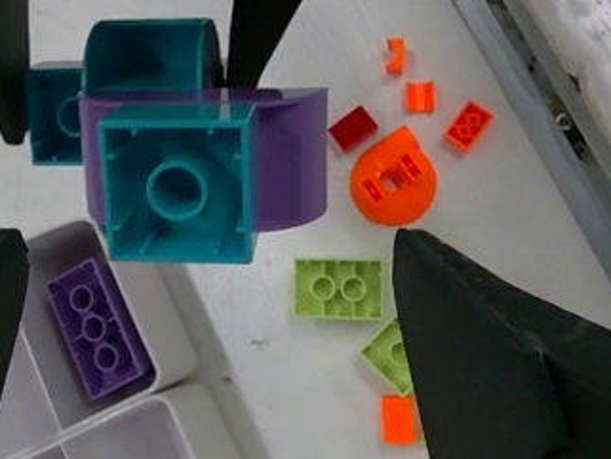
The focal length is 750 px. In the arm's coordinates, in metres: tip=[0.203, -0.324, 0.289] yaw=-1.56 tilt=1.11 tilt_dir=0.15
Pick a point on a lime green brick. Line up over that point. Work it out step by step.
Lime green brick: at (334, 288)
Where the gripper would land: (219, 251)
Error right in the image ≈ -0.010 m, after correcting for the viewing angle (in raw pixels, the point is right of the landing spot)
Error up in the image ≈ 0.002 m
Image right, in the arm's axes = (cos(yaw), sin(yaw)) = (cos(-1.56), sin(-1.56)) = (0.011, -1.000)
Image up, in the arm's axes = (-sin(yaw), cos(yaw)) = (1.000, 0.011)
Move = error right · image right + error up · image up = -0.010 · (0.011, -1.000) + 0.002 · (1.000, 0.011) = (0.002, 0.010) m
Target = tip + move = (0.203, -0.324) + (0.002, 0.010) = (0.205, -0.314) m
Length of the move = √(0.002² + 0.010²) = 0.010 m
Lined up before the move (within 0.02 m)? 0.010 < 0.02, so yes
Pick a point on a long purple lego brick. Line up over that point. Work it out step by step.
Long purple lego brick: at (292, 117)
Where the gripper would land: (219, 251)
Error right in the image ≈ 0.015 m
Error up in the image ≈ 0.032 m
Image right, in the arm's axes = (cos(yaw), sin(yaw)) = (cos(-1.56), sin(-1.56)) = (0.011, -1.000)
Image up, in the arm's axes = (-sin(yaw), cos(yaw)) = (1.000, 0.011)
Move = error right · image right + error up · image up = 0.015 · (0.011, -1.000) + 0.032 · (1.000, 0.011) = (0.032, -0.015) m
Target = tip + move = (0.203, -0.324) + (0.032, -0.015) = (0.235, -0.339) m
Length of the move = √(0.032² + (-0.015)²) = 0.035 m
Lined up before the move (within 0.02 m)? 0.035 ≥ 0.02, so no
